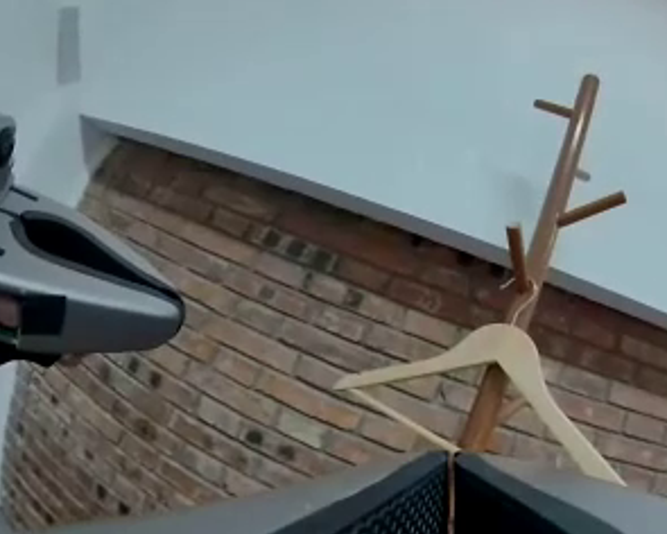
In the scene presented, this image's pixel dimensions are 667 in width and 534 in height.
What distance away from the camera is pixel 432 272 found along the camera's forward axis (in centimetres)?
70.9

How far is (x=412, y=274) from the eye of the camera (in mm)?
719

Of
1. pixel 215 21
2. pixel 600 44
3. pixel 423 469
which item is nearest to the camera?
pixel 423 469

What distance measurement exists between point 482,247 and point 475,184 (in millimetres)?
123

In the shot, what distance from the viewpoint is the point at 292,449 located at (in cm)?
67.7

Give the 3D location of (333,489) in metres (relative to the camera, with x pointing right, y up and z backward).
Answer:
(-0.003, -0.055, -0.079)

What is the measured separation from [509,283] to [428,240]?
20.4 centimetres

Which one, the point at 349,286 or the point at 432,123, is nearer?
the point at 432,123

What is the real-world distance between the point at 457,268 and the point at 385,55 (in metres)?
0.533

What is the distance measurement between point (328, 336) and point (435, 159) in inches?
16.47

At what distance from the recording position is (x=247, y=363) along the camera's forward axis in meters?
0.756

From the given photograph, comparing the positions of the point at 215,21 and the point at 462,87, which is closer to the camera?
the point at 462,87

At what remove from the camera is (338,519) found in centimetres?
6.4

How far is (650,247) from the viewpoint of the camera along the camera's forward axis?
18.34 inches

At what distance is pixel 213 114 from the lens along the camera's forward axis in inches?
32.08

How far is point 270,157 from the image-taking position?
72.8 cm

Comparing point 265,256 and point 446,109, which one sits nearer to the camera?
point 446,109

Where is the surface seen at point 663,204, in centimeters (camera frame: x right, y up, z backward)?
(66.2, 14.5, -47.8)

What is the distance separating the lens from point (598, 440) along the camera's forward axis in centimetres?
50.3

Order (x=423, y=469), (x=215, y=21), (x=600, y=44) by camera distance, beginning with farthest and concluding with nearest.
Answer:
(x=215, y=21), (x=600, y=44), (x=423, y=469)

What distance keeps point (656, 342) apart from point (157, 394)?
116.2cm

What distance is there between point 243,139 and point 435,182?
430mm

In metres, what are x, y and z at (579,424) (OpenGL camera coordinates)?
(0.476, -0.331, -0.526)
